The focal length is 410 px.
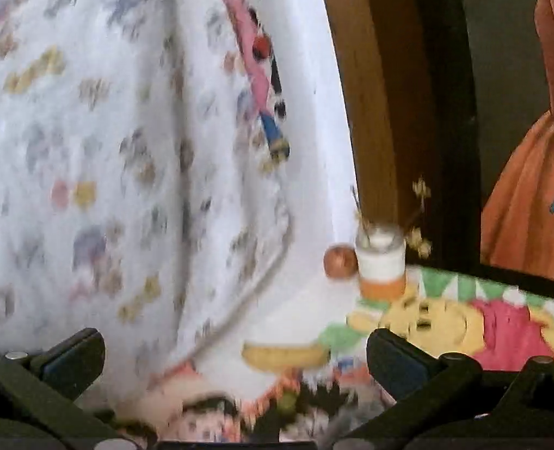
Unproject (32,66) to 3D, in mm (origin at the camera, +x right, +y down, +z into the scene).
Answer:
(-250, -169, 345)

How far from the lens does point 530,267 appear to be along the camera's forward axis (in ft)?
2.505

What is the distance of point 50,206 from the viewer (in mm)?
378

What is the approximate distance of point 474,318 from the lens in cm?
56.1

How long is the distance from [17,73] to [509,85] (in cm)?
78.6

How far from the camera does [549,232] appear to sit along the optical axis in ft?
2.316

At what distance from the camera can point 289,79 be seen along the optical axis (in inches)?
26.29

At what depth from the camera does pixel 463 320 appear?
22.30 inches

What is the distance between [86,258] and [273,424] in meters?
0.301

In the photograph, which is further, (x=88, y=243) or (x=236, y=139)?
(x=236, y=139)

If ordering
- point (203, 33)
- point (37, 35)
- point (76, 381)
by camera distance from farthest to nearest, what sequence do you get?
point (203, 33) > point (37, 35) > point (76, 381)

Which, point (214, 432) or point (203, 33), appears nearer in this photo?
point (214, 432)

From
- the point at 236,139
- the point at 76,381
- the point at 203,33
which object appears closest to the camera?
the point at 76,381

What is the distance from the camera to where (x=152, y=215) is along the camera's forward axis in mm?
469

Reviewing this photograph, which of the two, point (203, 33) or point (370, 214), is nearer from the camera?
point (203, 33)

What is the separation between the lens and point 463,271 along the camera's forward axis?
35.17 inches

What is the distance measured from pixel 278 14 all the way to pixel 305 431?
630mm

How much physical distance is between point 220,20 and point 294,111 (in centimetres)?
22.0

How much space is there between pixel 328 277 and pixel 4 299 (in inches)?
22.04

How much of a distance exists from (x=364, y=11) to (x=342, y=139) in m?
0.234

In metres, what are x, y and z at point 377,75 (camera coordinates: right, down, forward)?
(0.168, -0.242, 0.617)

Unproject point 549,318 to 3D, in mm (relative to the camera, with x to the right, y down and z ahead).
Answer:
(427, 138, 514)

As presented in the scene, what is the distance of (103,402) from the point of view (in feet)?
1.467
